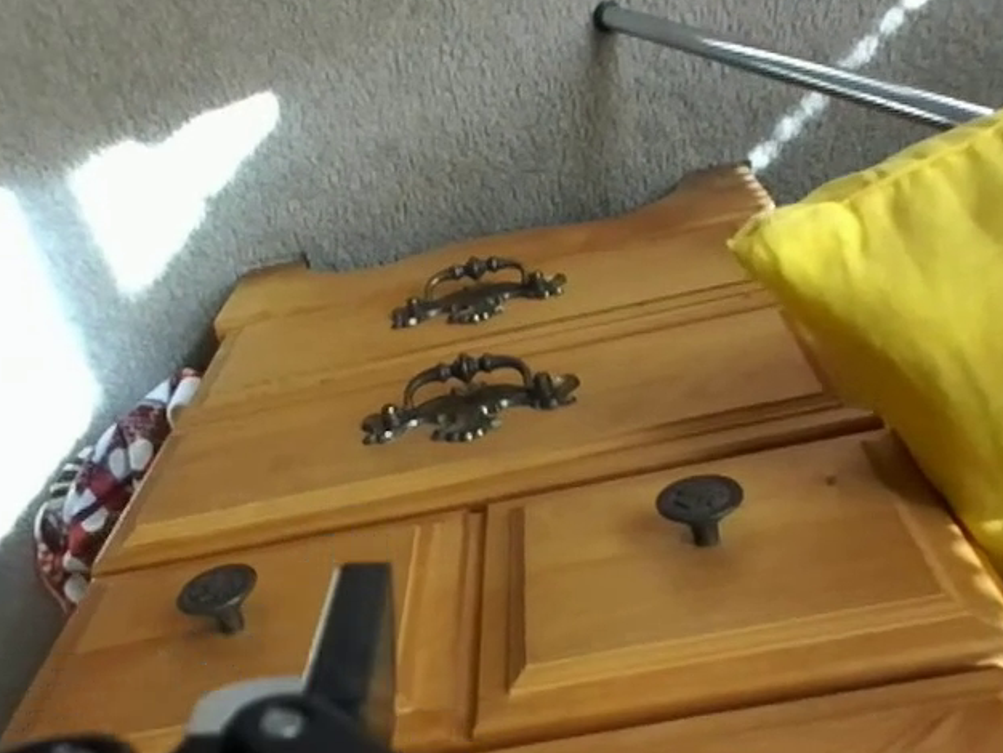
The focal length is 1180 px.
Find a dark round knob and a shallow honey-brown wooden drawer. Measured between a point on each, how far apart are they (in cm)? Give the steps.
Dark round knob: pixel (699, 497), depth ≈ 42.2 cm
Shallow honey-brown wooden drawer: pixel (649, 625), depth ≈ 39.4 cm
Difference in the image plane ≈ 4.7 cm
Depth difference = 42.2 - 39.4 = 2.8 cm
Total distance = √(difference in the image plane² + depth difference²) = √(4.7² + 2.8²) = 5.5 cm
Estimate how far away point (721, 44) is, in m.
0.675
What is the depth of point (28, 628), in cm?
104.2
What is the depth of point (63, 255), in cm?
88.3
